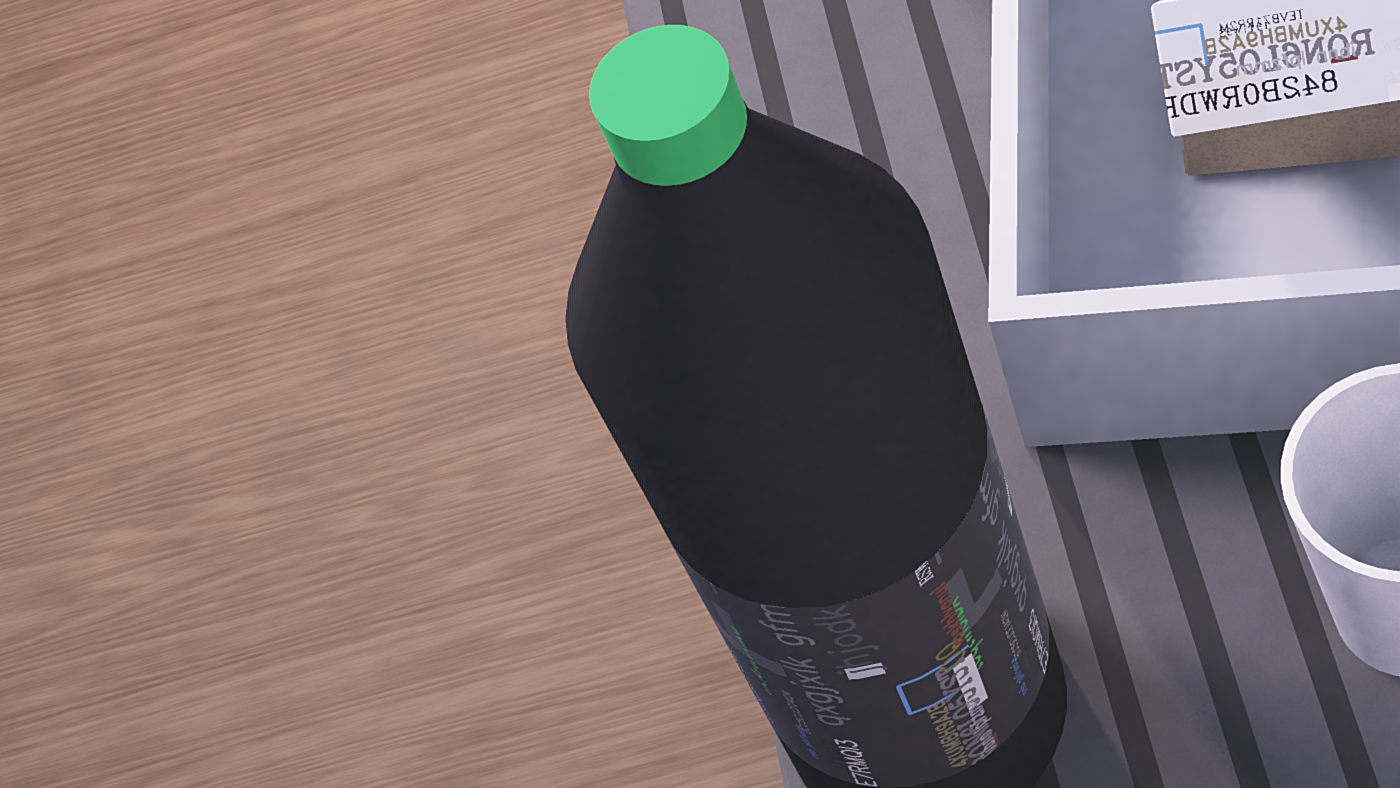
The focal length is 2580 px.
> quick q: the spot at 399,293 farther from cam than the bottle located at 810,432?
yep
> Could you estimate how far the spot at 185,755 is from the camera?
roughly 1.56 metres
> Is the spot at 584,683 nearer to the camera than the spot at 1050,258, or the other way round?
the spot at 1050,258
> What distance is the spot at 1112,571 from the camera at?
roughly 0.80 metres
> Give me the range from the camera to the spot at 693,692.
roughly 1.50 metres
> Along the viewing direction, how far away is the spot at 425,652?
roughly 1.56 metres
